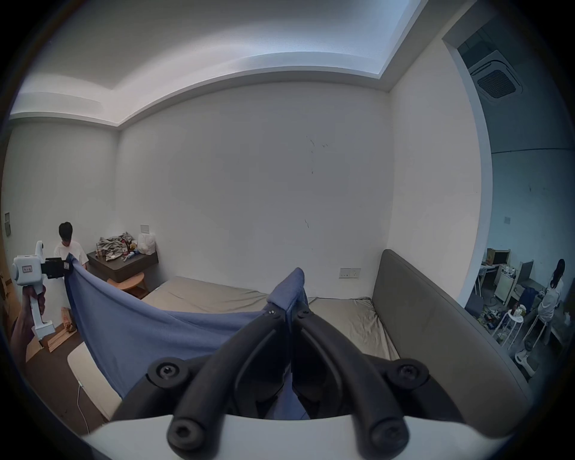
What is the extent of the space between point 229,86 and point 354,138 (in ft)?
3.92

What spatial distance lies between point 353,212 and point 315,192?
1.103 ft

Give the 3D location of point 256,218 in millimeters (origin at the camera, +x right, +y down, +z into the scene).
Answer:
(-252, -95, 1342)

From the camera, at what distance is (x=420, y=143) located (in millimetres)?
758

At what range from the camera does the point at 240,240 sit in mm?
1394

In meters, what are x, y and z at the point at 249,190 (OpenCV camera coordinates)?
(-0.299, -0.315, 1.305)

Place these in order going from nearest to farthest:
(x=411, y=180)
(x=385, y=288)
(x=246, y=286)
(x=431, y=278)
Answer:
1. (x=431, y=278)
2. (x=411, y=180)
3. (x=385, y=288)
4. (x=246, y=286)

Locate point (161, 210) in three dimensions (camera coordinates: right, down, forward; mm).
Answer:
(-1310, -214, 1450)

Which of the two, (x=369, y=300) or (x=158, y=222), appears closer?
(x=369, y=300)

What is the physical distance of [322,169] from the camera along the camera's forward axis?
1.21 m

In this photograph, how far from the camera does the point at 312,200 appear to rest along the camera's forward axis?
1.26 meters

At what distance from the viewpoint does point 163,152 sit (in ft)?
4.36

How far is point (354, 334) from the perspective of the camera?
3.126ft

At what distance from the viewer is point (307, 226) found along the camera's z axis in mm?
1305

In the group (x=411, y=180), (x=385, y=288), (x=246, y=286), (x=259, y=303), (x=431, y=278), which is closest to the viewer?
(x=431, y=278)

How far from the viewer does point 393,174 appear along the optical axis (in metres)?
1.15

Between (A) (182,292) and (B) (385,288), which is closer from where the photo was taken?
(B) (385,288)

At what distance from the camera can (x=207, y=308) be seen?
1148mm

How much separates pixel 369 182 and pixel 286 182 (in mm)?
644

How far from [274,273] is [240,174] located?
0.87 m

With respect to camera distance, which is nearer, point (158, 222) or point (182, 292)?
point (182, 292)

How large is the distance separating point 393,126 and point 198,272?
7.342 feet

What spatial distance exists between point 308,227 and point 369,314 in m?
0.86
